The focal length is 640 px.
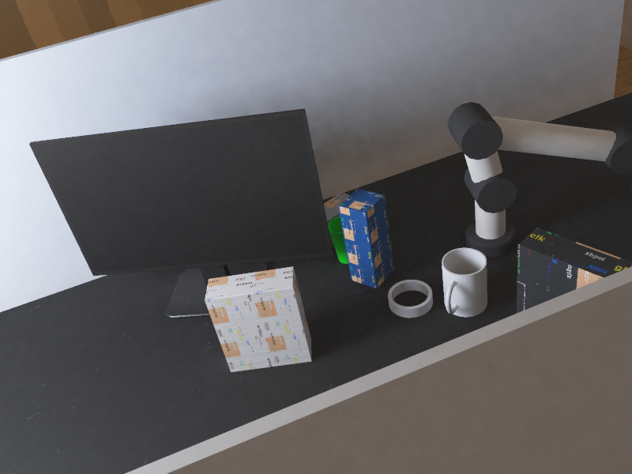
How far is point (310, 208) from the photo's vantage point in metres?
1.314

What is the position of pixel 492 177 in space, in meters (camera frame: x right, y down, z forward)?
(0.361, -0.122, 1.314)

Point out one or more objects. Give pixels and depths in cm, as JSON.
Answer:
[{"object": "box", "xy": [259, 319], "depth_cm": 118.9}, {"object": "monitor", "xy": [191, 199], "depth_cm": 132.6}]

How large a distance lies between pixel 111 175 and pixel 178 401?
1.548 feet

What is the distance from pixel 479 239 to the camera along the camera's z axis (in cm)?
141.7

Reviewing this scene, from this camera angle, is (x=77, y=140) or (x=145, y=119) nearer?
(x=77, y=140)

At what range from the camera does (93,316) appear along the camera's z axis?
148.7 centimetres

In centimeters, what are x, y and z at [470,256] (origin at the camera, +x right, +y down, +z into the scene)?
(31.1, 3.9, 129.1)

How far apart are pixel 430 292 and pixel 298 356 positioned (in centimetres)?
30.5

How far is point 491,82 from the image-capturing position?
1.812 m

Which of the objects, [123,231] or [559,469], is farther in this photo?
[123,231]

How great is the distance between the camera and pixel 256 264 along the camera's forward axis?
60.02 inches

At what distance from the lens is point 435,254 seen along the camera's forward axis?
1.456 metres

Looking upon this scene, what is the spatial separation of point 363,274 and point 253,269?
274mm

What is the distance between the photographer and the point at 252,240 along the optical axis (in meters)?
1.377

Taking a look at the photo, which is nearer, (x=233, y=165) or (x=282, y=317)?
(x=282, y=317)

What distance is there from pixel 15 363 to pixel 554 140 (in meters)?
1.236

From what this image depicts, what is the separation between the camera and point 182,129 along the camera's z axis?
4.033 ft
